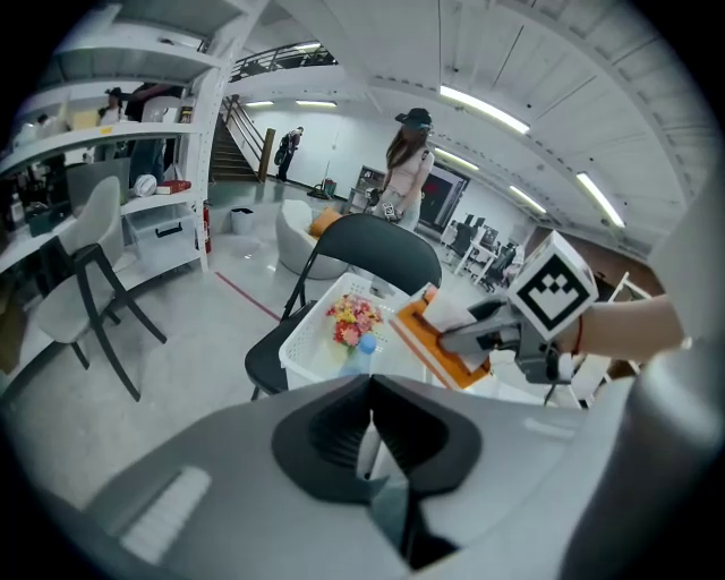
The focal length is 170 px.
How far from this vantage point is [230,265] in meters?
1.229

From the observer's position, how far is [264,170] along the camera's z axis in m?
3.131

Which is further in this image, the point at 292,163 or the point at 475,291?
the point at 292,163

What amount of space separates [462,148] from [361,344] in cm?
539.6

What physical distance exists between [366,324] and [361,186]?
13.891 ft

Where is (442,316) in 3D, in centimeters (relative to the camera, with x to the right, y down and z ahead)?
(10.1, 3.6, 21.8)

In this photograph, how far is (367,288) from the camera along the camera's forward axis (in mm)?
532

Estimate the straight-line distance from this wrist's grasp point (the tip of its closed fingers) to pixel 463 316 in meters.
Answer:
0.160

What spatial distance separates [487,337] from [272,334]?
547 mm

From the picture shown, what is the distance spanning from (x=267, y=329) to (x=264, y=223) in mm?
1829

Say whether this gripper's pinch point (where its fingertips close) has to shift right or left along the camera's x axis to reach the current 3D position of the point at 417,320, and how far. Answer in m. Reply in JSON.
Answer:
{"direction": "right", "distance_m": 0.063}

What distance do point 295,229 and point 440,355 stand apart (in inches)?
51.74

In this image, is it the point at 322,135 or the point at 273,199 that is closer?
the point at 273,199

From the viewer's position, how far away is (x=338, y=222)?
559 millimetres

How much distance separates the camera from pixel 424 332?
9.19 inches

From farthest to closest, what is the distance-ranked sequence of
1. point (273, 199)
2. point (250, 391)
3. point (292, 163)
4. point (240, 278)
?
point (292, 163), point (273, 199), point (240, 278), point (250, 391)

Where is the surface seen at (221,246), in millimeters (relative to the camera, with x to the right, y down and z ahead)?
(-1454, -437, 1369)

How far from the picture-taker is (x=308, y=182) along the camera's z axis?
4.030m

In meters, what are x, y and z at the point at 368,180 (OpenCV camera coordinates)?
(0.029, -2.621, 3.672)

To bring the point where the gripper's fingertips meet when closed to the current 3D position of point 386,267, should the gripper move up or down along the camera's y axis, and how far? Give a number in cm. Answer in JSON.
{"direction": "up", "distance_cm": 12.7}

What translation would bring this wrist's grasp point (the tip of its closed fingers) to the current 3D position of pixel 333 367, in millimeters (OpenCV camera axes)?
(-106, 172, 355)

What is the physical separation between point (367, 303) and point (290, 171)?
207.27 inches

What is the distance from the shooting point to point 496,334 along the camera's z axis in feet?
0.538

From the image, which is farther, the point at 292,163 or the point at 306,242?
the point at 292,163

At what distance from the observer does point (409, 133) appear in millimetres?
993

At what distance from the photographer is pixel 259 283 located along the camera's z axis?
120.8cm

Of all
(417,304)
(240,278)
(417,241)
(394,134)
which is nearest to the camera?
(417,304)
